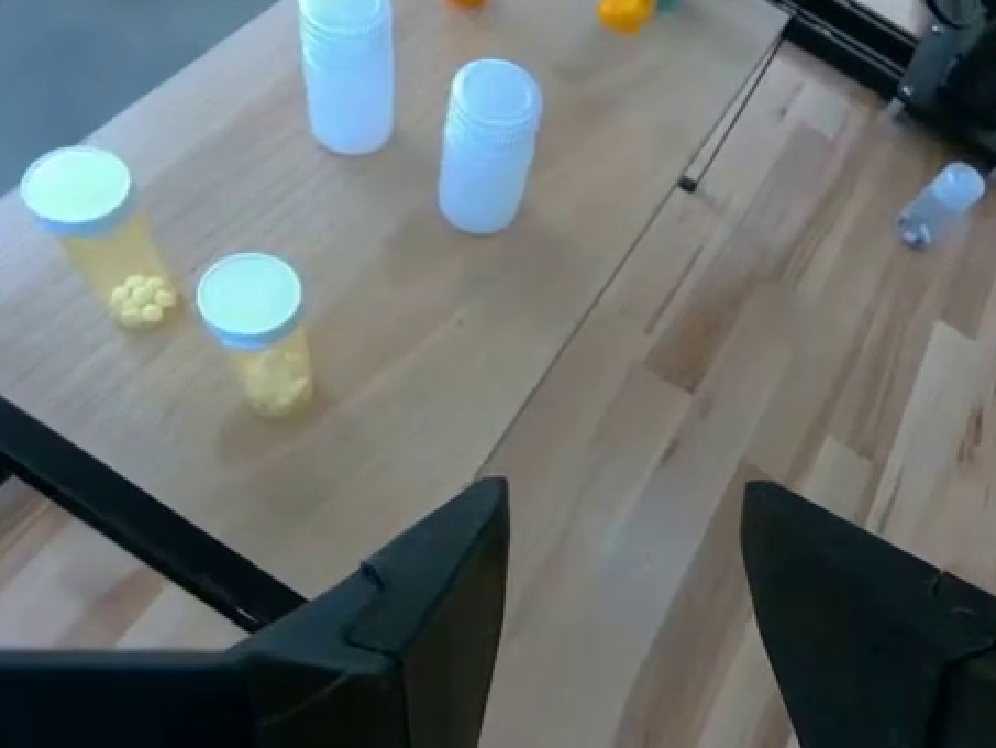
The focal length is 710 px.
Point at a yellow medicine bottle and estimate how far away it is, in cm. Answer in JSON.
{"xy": [78, 185], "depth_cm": 19.3}
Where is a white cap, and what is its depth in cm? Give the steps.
Position in the image: (249, 284)
Endpoints: (196, 301), (300, 301)
Span in pixels = 300 - 196 = 104 px
True span ≈ 2.6 cm
Depth = focal length * true span / span in pixels = 710 * 2.6 / 104 = 17.8 cm
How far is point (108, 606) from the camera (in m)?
0.33
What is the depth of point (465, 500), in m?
0.10
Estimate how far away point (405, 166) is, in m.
0.29
